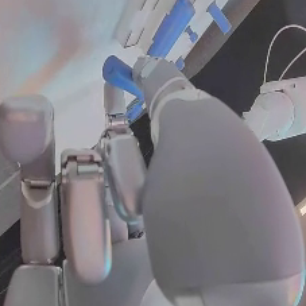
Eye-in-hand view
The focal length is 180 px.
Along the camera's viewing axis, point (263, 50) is 60.0 centimeters out.
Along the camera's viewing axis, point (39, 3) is 7.4 centimeters out.
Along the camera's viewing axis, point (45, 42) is 9.8 centimeters out.
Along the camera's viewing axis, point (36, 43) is 9.4 centimeters out.
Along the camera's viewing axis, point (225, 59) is 72.3 centimeters out.
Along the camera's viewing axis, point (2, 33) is 6.9 centimeters out.
